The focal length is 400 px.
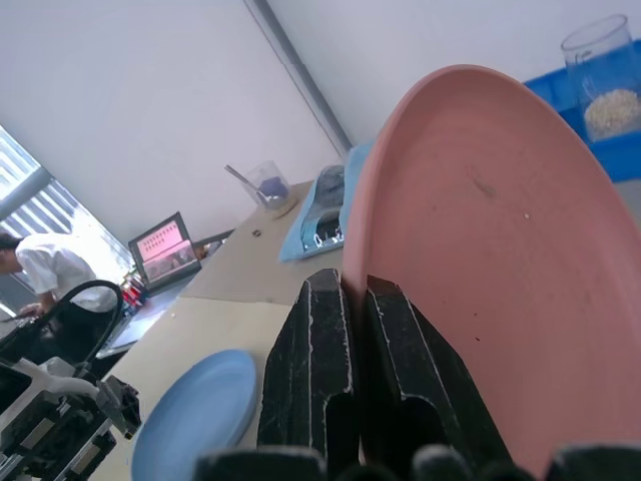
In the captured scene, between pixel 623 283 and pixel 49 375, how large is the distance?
34.4cm

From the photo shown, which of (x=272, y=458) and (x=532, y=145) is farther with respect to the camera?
(x=532, y=145)

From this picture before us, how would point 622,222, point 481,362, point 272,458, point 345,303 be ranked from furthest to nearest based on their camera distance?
point 622,222 → point 481,362 → point 345,303 → point 272,458

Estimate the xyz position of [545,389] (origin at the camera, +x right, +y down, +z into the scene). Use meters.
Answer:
(0.086, 0.056, 0.146)

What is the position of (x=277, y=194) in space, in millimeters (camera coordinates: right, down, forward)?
(-85, -103, 904)

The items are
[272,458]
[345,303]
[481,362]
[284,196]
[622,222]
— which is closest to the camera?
[272,458]

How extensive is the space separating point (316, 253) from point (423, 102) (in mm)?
527

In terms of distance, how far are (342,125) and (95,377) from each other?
2.871 feet

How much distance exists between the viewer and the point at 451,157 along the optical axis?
5.88 inches

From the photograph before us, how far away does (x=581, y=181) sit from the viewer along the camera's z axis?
0.19 m

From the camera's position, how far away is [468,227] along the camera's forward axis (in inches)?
5.90

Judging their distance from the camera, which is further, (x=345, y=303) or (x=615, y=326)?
(x=615, y=326)

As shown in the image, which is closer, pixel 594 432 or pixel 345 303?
pixel 345 303

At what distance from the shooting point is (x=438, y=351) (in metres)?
0.07

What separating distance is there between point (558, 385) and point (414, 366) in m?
0.12

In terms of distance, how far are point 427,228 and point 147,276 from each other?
1352 millimetres

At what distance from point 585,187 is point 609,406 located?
0.317 feet

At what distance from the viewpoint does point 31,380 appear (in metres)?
0.26

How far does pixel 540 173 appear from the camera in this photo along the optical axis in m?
0.18

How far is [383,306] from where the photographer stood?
75mm

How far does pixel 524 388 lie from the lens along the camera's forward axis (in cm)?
14.1

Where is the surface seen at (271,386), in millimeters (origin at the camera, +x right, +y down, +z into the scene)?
(-7, 24, 64)

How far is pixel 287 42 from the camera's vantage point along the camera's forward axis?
0.91 meters
